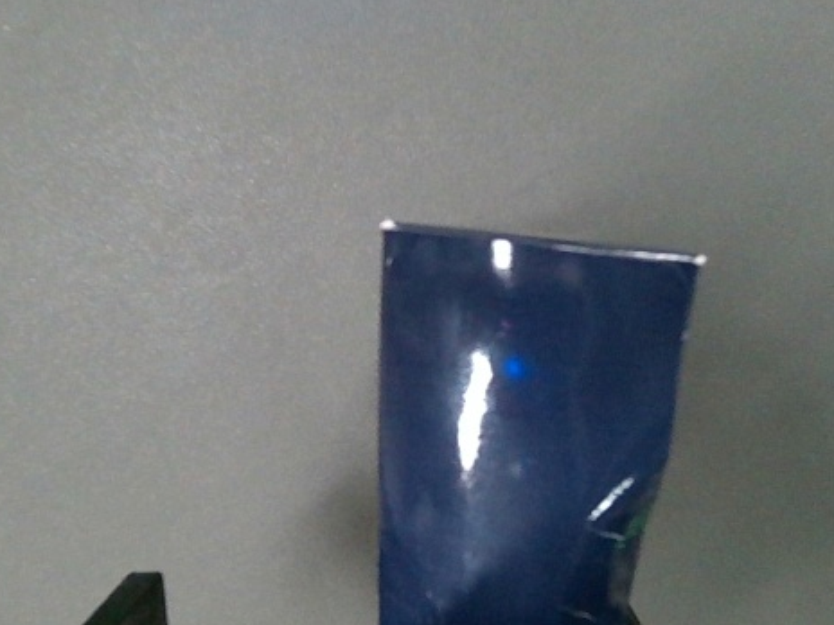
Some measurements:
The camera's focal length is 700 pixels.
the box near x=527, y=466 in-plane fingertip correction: 2.8cm right; 4.5cm up
